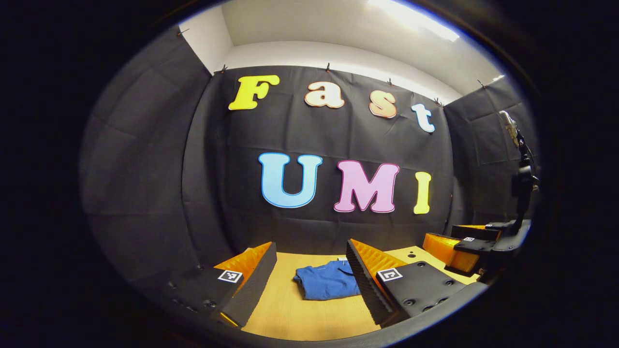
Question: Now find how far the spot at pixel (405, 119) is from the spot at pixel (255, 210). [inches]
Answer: 40.1 inches.

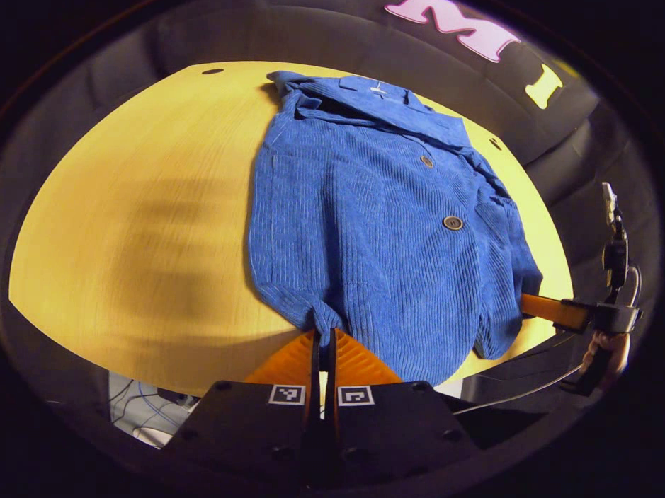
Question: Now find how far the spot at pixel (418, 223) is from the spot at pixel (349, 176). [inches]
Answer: 3.3 inches.

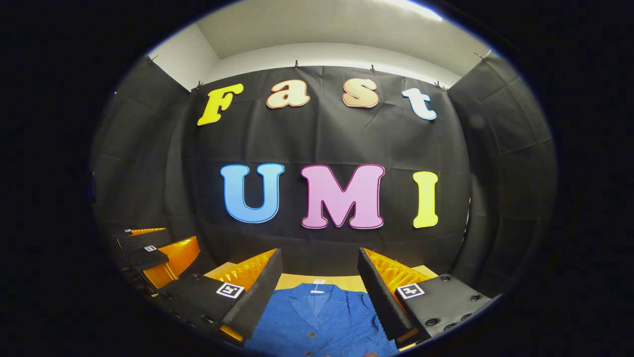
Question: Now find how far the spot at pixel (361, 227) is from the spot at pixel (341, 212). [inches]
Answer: 4.8 inches.

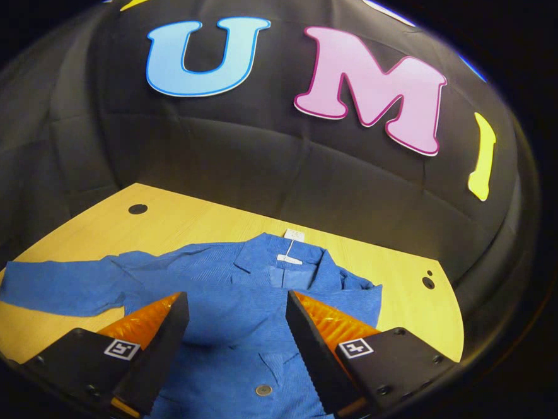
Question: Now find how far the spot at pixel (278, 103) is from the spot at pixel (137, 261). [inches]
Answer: 17.8 inches.

